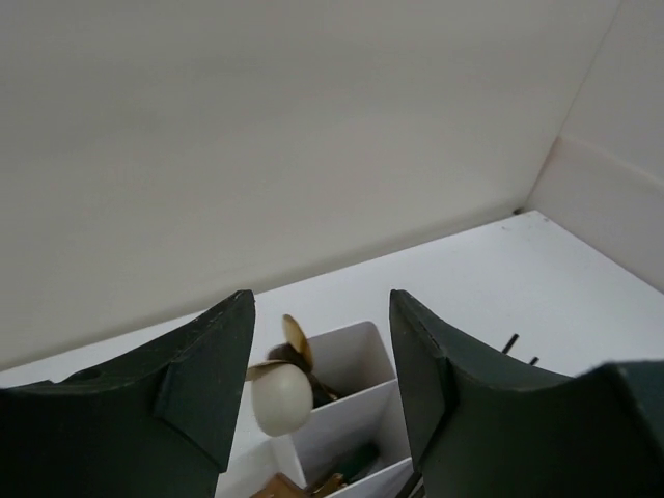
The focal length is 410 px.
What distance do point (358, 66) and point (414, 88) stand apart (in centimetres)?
8.7

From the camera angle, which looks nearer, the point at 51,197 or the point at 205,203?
the point at 51,197

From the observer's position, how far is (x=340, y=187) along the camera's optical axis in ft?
1.647

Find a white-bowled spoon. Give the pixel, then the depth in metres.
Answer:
(280, 400), 0.251 metres

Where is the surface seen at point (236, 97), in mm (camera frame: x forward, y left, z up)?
(364, 89, 142)

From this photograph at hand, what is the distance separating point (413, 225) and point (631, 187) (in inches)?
13.51

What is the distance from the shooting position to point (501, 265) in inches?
24.60

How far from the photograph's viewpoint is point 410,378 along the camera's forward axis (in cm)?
10.8

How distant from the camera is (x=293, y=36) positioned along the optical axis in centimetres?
35.7

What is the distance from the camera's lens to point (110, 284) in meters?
0.418

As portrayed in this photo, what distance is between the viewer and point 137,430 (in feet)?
0.209

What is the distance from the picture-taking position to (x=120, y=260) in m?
0.407

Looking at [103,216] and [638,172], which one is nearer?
[103,216]

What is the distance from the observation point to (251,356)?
45.4cm

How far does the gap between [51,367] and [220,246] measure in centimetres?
21.3

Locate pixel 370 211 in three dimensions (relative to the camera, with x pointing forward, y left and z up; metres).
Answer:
(0.559, -0.049, 0.060)

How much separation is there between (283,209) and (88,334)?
256mm

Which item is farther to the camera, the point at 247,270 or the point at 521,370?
the point at 247,270
